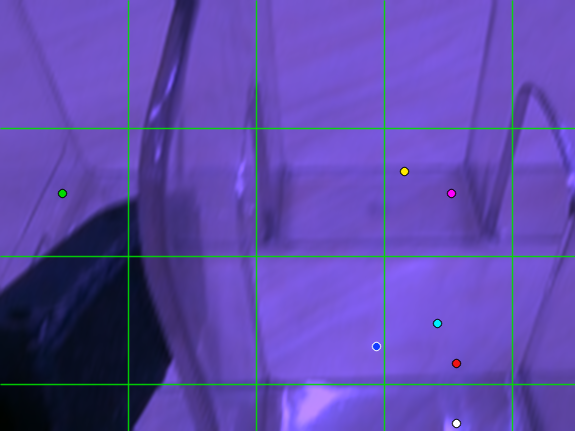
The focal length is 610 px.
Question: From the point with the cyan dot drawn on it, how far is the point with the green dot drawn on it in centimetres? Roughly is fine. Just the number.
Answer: 16

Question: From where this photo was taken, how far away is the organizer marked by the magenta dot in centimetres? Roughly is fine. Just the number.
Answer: 24

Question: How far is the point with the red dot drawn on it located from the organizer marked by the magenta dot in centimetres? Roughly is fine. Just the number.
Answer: 8

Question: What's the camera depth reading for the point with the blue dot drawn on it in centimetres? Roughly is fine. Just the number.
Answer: 20

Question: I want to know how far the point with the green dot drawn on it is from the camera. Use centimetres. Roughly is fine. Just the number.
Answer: 26

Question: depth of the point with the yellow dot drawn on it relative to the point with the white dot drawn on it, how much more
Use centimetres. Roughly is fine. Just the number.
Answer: 8

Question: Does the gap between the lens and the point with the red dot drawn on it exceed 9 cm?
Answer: yes

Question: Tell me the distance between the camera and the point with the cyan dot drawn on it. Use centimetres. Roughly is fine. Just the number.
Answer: 20

